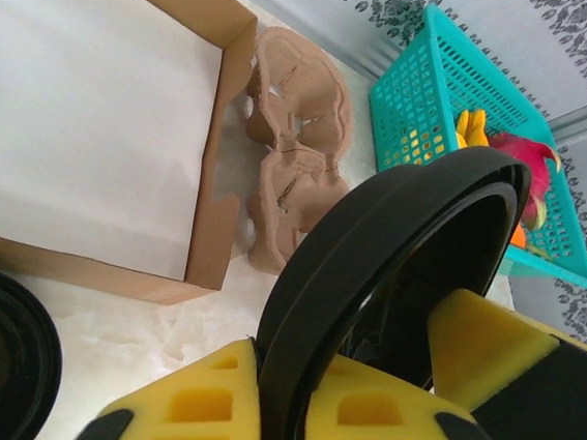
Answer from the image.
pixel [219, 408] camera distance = 7.0 centimeters.
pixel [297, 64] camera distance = 34.8 centimeters.
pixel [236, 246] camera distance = 29.6 centimeters.
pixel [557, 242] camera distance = 56.7 centimeters.
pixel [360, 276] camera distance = 6.7 centimeters.
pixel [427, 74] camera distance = 39.9 centimeters.
